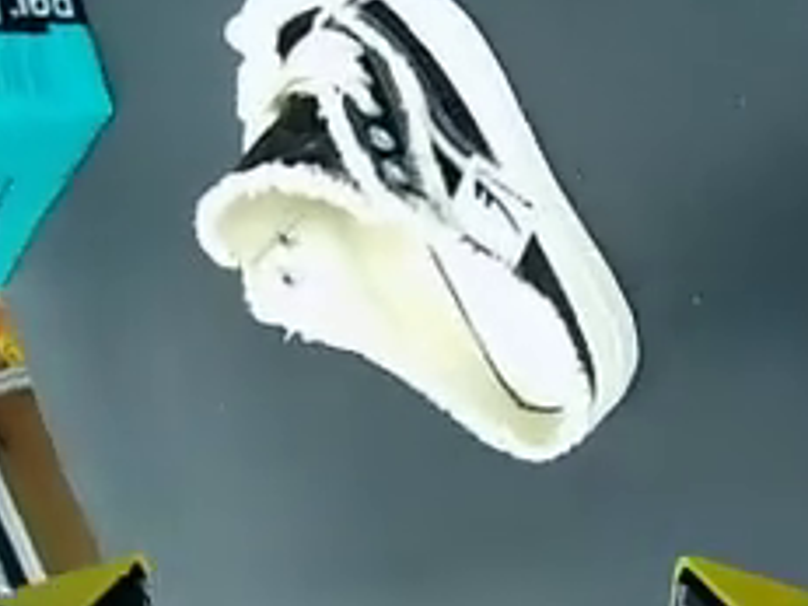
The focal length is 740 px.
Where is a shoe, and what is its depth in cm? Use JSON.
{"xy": [404, 260], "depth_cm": 33.6}
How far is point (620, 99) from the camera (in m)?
0.287
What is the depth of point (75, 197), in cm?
59.5
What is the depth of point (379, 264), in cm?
32.8
